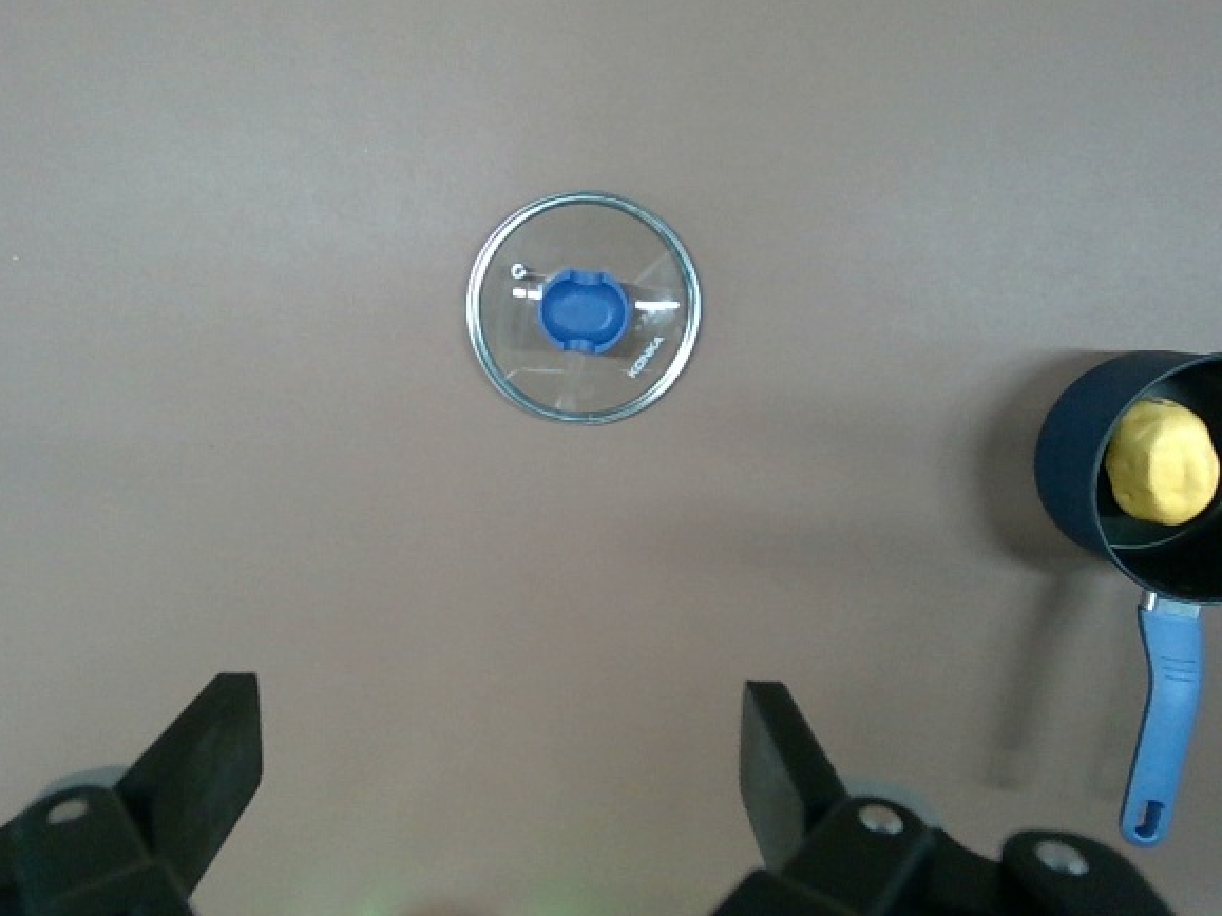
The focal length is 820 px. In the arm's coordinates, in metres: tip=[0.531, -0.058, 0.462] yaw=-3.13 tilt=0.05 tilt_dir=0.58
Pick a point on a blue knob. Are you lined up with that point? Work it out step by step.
Blue knob: at (585, 309)
Where the gripper would land: (565, 429)
Gap right in the picture ≈ 0.017 m
Gap up in the picture ≈ 0.090 m
Picture right, in the arm's axes = (cos(yaw), sin(yaw)) = (cos(-3.13), sin(-3.13)) = (-1.000, -0.012)
Picture up, in the arm's axes = (-sin(yaw), cos(yaw)) = (0.012, -1.000)
Move = gap right × picture right + gap up × picture up = 0.017 × (-1.000, -0.012) + 0.090 × (0.012, -1.000) = (-0.016, -0.090) m
Target = tip + move = (0.531, -0.058) + (-0.016, -0.090) = (0.515, -0.148) m
Length of the move = √((-0.016)² + (-0.090)²) = 0.091 m
Lined up (within 0.02 m)? 0.091 ≥ 0.02, so no
